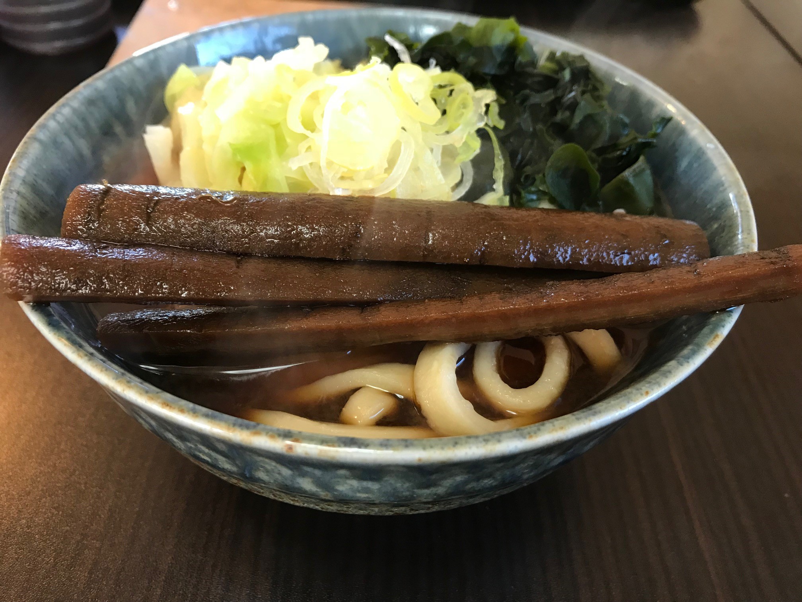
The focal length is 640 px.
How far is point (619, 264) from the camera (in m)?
0.152
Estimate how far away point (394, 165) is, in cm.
17.6
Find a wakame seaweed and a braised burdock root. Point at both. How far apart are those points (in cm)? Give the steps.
Wakame seaweed: pixel (547, 117), depth ≈ 20.1 cm
Braised burdock root: pixel (379, 228), depth ≈ 14.9 cm
Gap across the image ≈ 6.5 cm
Depth gap = 20.1 − 14.9 = 5.2 cm
Total distance = √(gap across the image² + depth gap²) = √(6.5² + 5.2²) = 8.3 cm
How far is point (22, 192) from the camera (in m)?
0.147
